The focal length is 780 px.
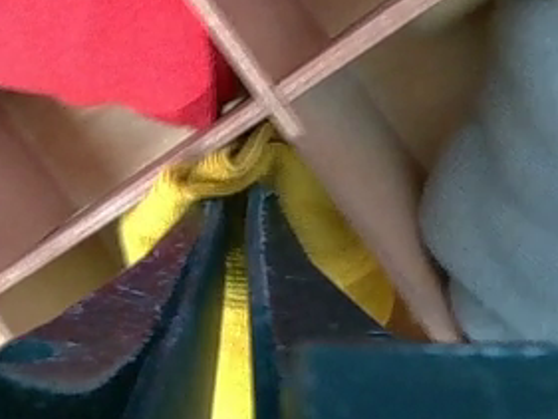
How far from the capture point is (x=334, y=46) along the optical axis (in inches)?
5.11

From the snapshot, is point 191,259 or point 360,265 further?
point 360,265

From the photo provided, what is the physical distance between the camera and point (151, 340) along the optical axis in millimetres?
90

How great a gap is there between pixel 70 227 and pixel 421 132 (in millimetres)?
79

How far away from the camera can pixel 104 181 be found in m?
0.204

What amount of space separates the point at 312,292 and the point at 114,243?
4.58 inches

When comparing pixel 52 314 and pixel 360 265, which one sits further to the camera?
pixel 360 265

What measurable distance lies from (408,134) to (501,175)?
0.125ft

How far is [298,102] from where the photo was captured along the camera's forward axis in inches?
5.39

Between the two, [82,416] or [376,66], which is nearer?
[82,416]

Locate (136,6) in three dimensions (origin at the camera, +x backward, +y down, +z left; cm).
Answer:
(-14.3, -3.8, 2.7)

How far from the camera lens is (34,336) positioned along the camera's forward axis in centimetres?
8.3

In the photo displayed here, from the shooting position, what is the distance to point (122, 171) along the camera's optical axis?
0.659 feet

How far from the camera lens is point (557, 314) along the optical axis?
0.434ft

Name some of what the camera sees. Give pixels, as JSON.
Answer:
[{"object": "divided tray", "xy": [408, 18]}, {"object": "mustard yellow sock", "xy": [332, 243]}]

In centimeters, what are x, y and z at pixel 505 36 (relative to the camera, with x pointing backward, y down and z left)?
(-13.6, -3.0, -4.0)

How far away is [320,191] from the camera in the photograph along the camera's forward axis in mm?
147

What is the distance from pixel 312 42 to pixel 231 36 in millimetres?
34
